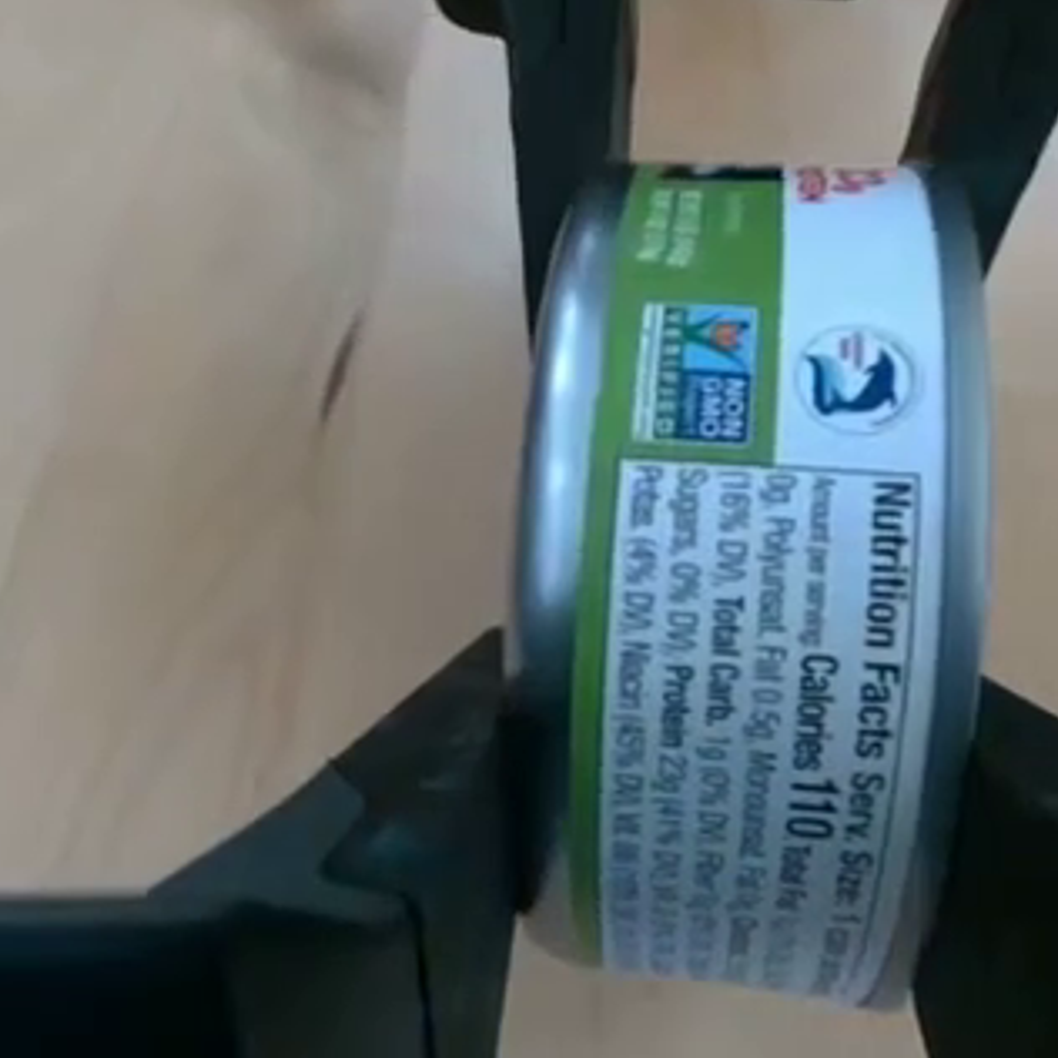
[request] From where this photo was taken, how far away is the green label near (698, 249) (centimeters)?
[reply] ~9 centimeters
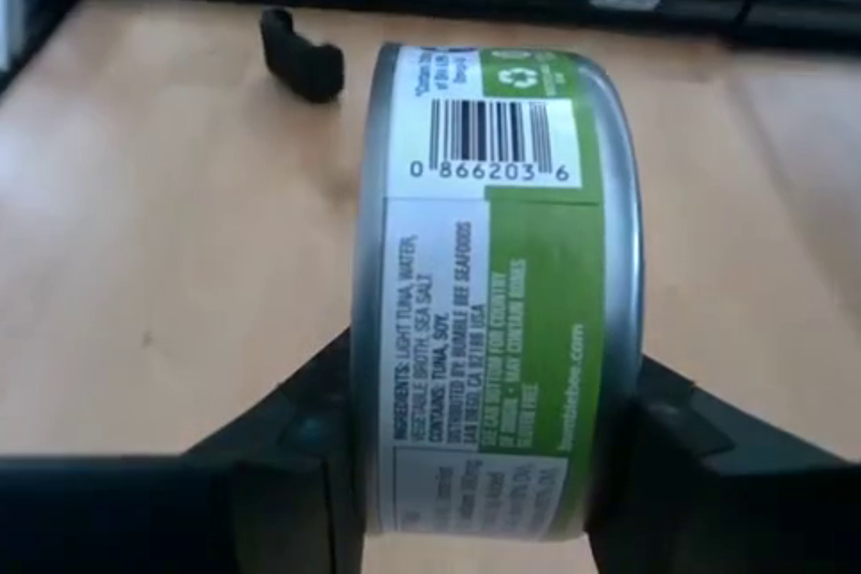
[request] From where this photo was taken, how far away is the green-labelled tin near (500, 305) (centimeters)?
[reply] ~7 centimeters
